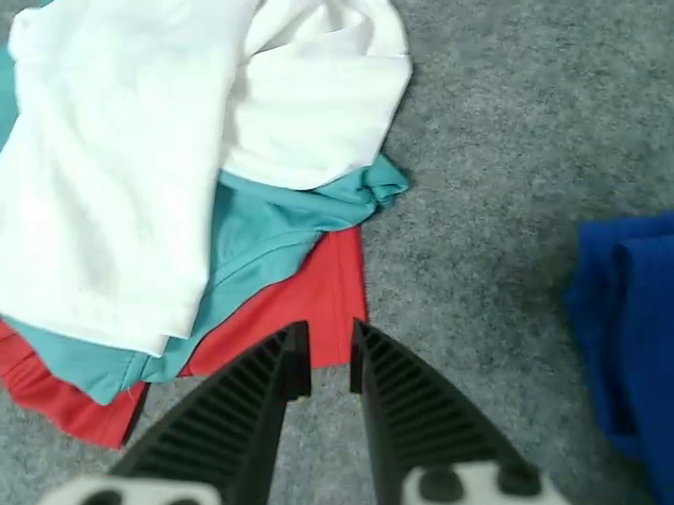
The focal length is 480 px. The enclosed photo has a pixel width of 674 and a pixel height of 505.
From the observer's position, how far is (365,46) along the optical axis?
11.45 inches

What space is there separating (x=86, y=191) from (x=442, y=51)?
8.91 inches

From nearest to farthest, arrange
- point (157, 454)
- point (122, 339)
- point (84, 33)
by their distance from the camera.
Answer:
point (157, 454) → point (122, 339) → point (84, 33)

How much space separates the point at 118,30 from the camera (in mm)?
280

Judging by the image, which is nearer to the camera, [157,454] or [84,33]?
[157,454]

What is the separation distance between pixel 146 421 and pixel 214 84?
198 mm

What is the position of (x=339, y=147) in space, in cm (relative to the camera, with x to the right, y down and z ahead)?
(0.2, -6.0, 27.3)

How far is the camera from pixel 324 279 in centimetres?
27.9

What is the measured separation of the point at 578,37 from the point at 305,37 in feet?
0.534

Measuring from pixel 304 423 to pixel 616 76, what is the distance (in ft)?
0.879

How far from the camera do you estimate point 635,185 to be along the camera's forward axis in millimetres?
265

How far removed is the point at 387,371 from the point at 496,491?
0.041 m

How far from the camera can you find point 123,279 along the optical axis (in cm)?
26.2

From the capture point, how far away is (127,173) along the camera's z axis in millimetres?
269

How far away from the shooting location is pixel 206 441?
88 millimetres

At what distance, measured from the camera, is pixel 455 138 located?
28.6cm

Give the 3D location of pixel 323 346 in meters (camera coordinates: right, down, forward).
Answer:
(-0.008, 0.053, 0.271)

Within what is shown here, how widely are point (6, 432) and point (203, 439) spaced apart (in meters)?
0.286

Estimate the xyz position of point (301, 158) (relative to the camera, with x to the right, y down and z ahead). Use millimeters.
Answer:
(-20, -53, 273)

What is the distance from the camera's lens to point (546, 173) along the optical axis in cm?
27.4

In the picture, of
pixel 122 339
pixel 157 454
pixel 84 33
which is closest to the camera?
pixel 157 454

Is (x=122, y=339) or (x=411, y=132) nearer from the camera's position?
(x=122, y=339)

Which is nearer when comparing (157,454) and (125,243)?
(157,454)
